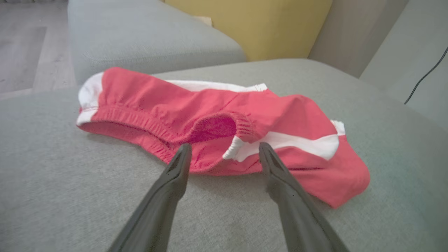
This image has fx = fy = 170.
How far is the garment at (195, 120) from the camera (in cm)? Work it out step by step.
Physical size ≈ 31.6 cm
Opposite edges: (79, 92), (362, 161)
Apparent size = sqrt((362 - 79)^2 + (161 - 92)^2) = 291 px
Distance from the camera = focal length * physical size / apparent size = 170 * 31.6 / 291 = 18.5 cm
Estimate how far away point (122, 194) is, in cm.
14.1
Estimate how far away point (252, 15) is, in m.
0.65
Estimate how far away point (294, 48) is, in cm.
70.1
